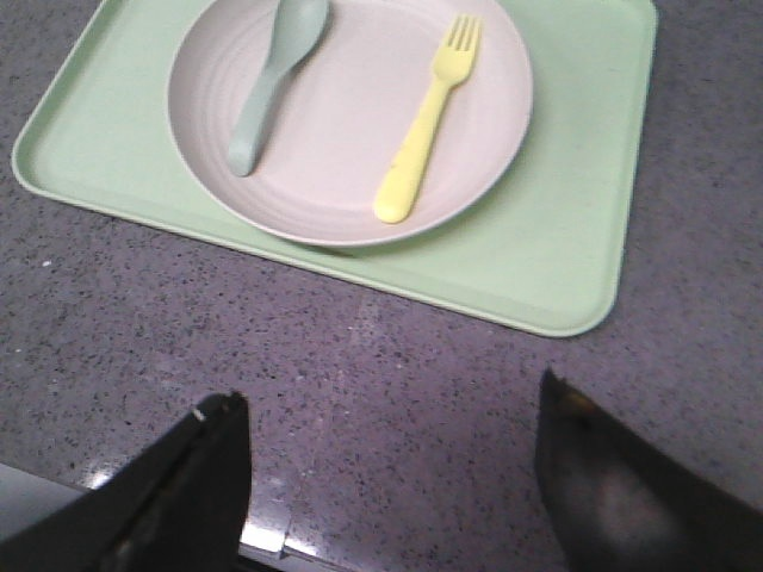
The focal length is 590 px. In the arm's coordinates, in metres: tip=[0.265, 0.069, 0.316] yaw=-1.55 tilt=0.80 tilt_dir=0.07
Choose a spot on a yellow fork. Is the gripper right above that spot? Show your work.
Yellow fork: at (454, 58)
Spot straight below the gripper: (414, 506)
Error right in the image: about 0.039 m
Error up in the image: about 0.279 m
Image right, in the arm's axes = (cos(yaw), sin(yaw)) = (cos(-1.55), sin(-1.55)) = (0.021, -1.000)
Image up, in the arm's axes = (-sin(yaw), cos(yaw)) = (1.000, 0.021)
Move = error right * image right + error up * image up = 0.039 * (0.021, -1.000) + 0.279 * (1.000, 0.021) = (0.280, -0.033) m
Target = tip + move = (0.265, 0.069) + (0.280, -0.033) = (0.545, 0.036) m
Length of the move = sqrt(0.280^2 + (-0.033)^2) = 0.282 m
Lined up (within 0.02 m)? 0.282 >= 0.02, so no
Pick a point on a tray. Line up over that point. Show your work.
Tray: at (528, 261)
Spot straight below the gripper: (414, 506)
Error right in the image: about 0.073 m
Error up in the image: about 0.132 m
Image right, in the arm's axes = (cos(yaw), sin(yaw)) = (cos(-1.55), sin(-1.55)) = (0.021, -1.000)
Image up, in the arm's axes = (-sin(yaw), cos(yaw)) = (1.000, 0.021)
Move = error right * image right + error up * image up = 0.073 * (0.021, -1.000) + 0.132 * (1.000, 0.021) = (0.134, -0.070) m
Target = tip + move = (0.265, 0.069) + (0.134, -0.070) = (0.399, -0.001) m
Length of the move = sqrt(0.134^2 + (-0.070)^2) = 0.151 m
Lined up before moving (within 0.02 m)? 0.151 >= 0.02, so no
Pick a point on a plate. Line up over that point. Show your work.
Plate: at (348, 106)
Spot straight below the gripper: (414, 506)
Error right in the image: about -0.034 m
Error up in the image: about 0.246 m
Image right, in the arm's axes = (cos(yaw), sin(yaw)) = (cos(-1.55), sin(-1.55)) = (0.021, -1.000)
Image up, in the arm's axes = (-sin(yaw), cos(yaw)) = (1.000, 0.021)
Move = error right * image right + error up * image up = -0.034 * (0.021, -1.000) + 0.246 * (1.000, 0.021) = (0.245, 0.039) m
Target = tip + move = (0.265, 0.069) + (0.245, 0.039) = (0.510, 0.108) m
Length of the move = sqrt(0.245^2 + 0.039^2) = 0.248 m
Lined up before moving (within 0.02 m)? 0.248 >= 0.02, so no
